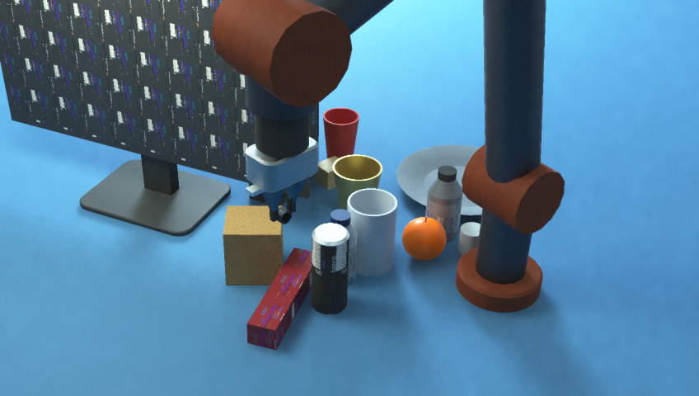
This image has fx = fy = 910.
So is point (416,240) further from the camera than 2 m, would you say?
No
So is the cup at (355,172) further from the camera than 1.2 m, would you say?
Yes
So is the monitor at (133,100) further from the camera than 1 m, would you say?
Yes
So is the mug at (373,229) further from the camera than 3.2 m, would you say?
No
